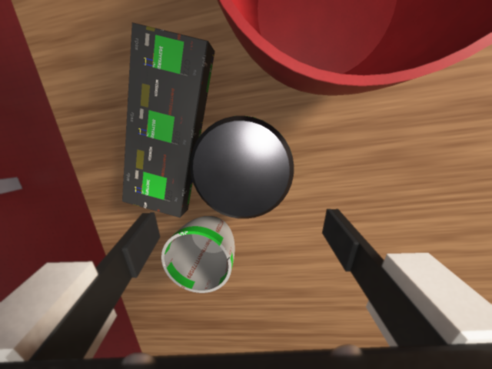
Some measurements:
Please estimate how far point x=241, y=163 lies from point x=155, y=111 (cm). roughly 8.5 cm
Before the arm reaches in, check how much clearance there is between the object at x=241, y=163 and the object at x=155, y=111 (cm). roughly 0.5 cm
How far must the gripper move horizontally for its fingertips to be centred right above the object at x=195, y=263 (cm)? roughly 7.7 cm
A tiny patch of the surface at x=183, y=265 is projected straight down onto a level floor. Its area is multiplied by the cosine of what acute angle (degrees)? roughly 85 deg
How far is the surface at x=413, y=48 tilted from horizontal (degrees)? roughly 75 deg
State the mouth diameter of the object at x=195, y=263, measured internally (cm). roughly 5.7 cm
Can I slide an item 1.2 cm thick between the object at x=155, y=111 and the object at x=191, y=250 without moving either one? no
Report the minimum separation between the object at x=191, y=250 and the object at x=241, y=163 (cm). roughly 1.3 cm
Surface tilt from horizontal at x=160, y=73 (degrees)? roughly 0 deg
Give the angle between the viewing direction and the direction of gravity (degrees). roughly 17 deg
